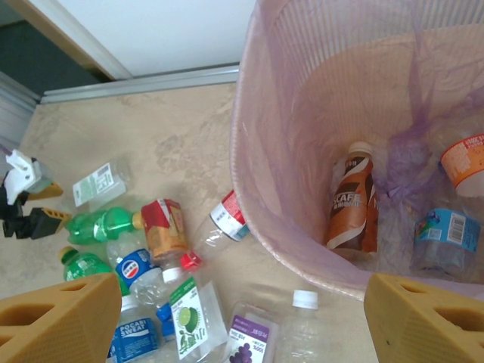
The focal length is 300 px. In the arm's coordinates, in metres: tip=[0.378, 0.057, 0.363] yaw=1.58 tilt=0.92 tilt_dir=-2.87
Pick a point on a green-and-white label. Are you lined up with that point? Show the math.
Green-and-white label: at (190, 328)
Where the gripper would land if it went straight down: (328, 304)
Error right in the picture ~ -0.170 m
Error up in the picture ~ -0.028 m
Picture right, in the arm's axes = (cos(yaw), sin(yaw)) = (cos(1.58), sin(1.58)) = (-0.009, 1.000)
Picture up, in the arm's axes = (-sin(yaw), cos(yaw)) = (-1.000, -0.009)
Move = error right * picture right + error up * picture up = -0.170 * (-0.009, 1.000) + (-0.028) * (-1.000, -0.009) = (0.030, -0.170) m
New position = tip + move = (0.378, 0.057) + (0.030, -0.170) = (0.408, -0.113) m
Distance to move = sqrt(0.030**2 + (-0.170)**2) = 0.173 m
Lined up (within 0.02 m)? 0.173 >= 0.02, so no
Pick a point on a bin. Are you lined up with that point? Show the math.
Bin: at (338, 72)
Where the gripper would land if it went straight down: (328, 304)
Error right in the picture ~ 0.049 m
Error up in the picture ~ 0.228 m
Picture right, in the arm's axes = (cos(yaw), sin(yaw)) = (cos(1.58), sin(1.58)) = (-0.009, 1.000)
Picture up, in the arm's axes = (-sin(yaw), cos(yaw)) = (-1.000, -0.009)
Move = error right * picture right + error up * picture up = 0.049 * (-0.009, 1.000) + 0.228 * (-1.000, -0.009) = (-0.228, 0.047) m
New position = tip + move = (0.378, 0.057) + (-0.228, 0.047) = (0.150, 0.104) m
Distance to move = sqrt((-0.228)**2 + 0.047**2) = 0.233 m
Lined up (within 0.02 m)? 0.233 >= 0.02, so no
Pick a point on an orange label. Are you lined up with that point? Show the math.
Orange label: at (463, 160)
Where the gripper would land if it went straight down: (328, 304)
Error right in the picture ~ 0.158 m
Error up in the picture ~ 0.135 m
Picture right, in the arm's axes = (cos(yaw), sin(yaw)) = (cos(1.58), sin(1.58)) = (-0.009, 1.000)
Picture up, in the arm's axes = (-sin(yaw), cos(yaw)) = (-1.000, -0.009)
Move = error right * picture right + error up * picture up = 0.158 * (-0.009, 1.000) + 0.135 * (-1.000, -0.009) = (-0.136, 0.157) m
New position = tip + move = (0.378, 0.057) + (-0.136, 0.157) = (0.242, 0.214) m
Distance to move = sqrt((-0.136)**2 + 0.157**2) = 0.208 m
Lined up (within 0.02 m)? 0.208 >= 0.02, so no
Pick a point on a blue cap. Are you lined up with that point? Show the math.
Blue cap: at (163, 313)
Where the gripper would land if it went straight down: (328, 304)
Error right in the picture ~ -0.236 m
Error up in the picture ~ -0.012 m
Picture right, in the arm's axes = (cos(yaw), sin(yaw)) = (cos(1.58), sin(1.58)) = (-0.009, 1.000)
Picture up, in the arm's axes = (-sin(yaw), cos(yaw)) = (-1.000, -0.009)
Move = error right * picture right + error up * picture up = -0.236 * (-0.009, 1.000) + (-0.012) * (-1.000, -0.009) = (0.014, -0.236) m
New position = tip + move = (0.378, 0.057) + (0.014, -0.236) = (0.392, -0.179) m
Distance to move = sqrt(0.014**2 + (-0.236)**2) = 0.236 m
Lined up (within 0.02 m)? 0.236 >= 0.02, so no
